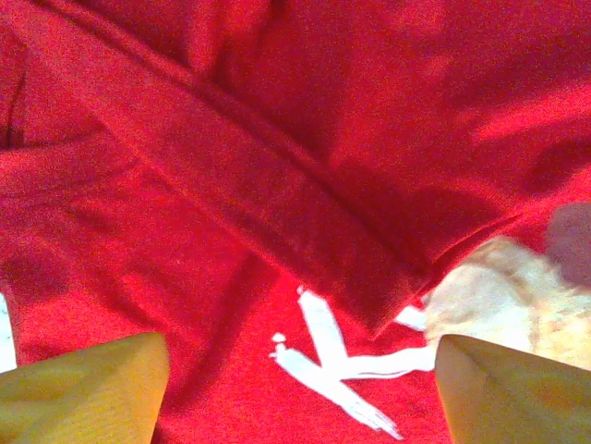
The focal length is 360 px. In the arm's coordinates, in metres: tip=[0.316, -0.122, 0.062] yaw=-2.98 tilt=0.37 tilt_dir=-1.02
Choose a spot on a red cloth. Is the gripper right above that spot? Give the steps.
Red cloth: pixel (208, 156)
Where the gripper would land: (318, 293)
Error right in the image ≈ -0.043 m
Error up in the image ≈ 0.053 m
Image right, in the arm's axes = (cos(yaw), sin(yaw)) = (cos(-2.98), sin(-2.98)) = (-0.987, -0.161)
Image up, in the arm's axes = (-sin(yaw), cos(yaw)) = (0.161, -0.987)
Move = error right × image right + error up × image up = -0.043 × (-0.987, -0.161) + 0.053 × (0.161, -0.987) = (0.051, -0.045) m
Target = tip + move = (0.316, -0.122) + (0.051, -0.045) = (0.367, -0.167) m
Distance to move = √(0.051² + (-0.045)²) = 0.068 m
Lined up (within 0.02 m)? 0.068 ≥ 0.02, so no
